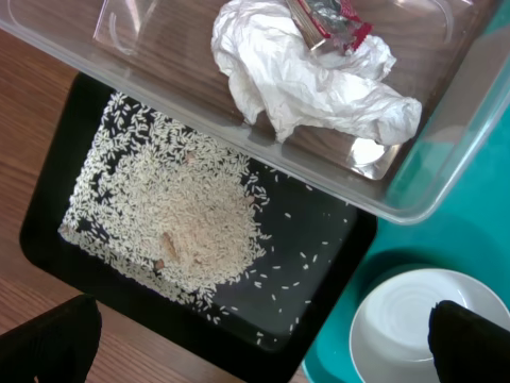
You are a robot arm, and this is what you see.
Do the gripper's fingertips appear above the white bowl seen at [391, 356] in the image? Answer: Yes.
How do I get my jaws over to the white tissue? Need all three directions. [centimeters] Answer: Right: 3.3 centimetres, up: 3.0 centimetres and forward: 17.8 centimetres.
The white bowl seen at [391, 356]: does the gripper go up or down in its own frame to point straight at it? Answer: Down.
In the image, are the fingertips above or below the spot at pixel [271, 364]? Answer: Above.
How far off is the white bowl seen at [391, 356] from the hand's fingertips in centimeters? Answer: 26.9 centimetres.
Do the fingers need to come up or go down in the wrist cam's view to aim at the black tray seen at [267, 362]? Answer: Down.
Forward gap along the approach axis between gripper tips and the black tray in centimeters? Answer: 15.0 centimetres.
